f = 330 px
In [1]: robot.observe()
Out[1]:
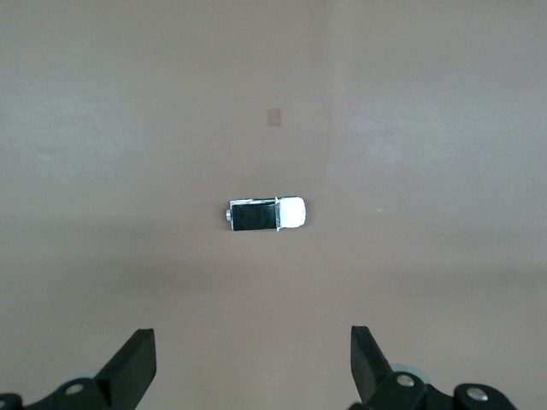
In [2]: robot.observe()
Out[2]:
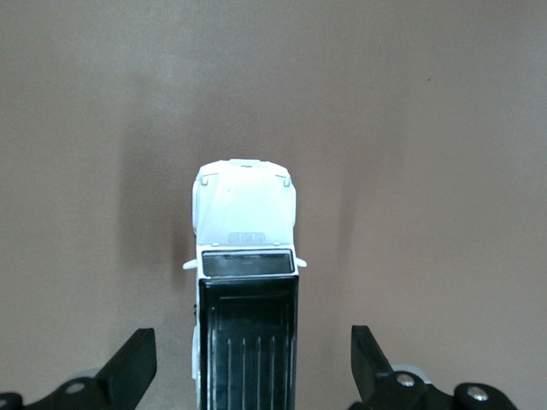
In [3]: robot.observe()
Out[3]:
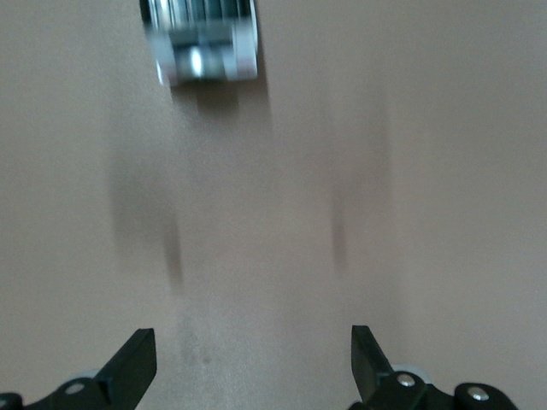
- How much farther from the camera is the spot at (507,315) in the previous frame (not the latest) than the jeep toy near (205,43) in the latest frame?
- 8.1 cm
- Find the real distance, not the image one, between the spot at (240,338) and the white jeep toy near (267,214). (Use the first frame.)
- ~24.6 cm
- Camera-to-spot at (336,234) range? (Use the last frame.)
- ~19.3 cm
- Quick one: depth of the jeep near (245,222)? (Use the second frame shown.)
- ~15.6 cm
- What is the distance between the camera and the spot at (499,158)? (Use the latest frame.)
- ~20.3 cm
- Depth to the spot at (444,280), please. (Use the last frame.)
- ~20.3 cm
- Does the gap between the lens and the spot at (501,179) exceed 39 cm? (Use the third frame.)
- no
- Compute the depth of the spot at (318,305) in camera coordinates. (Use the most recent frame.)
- ~19.4 cm
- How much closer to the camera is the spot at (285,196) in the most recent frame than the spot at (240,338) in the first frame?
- 41.9 cm
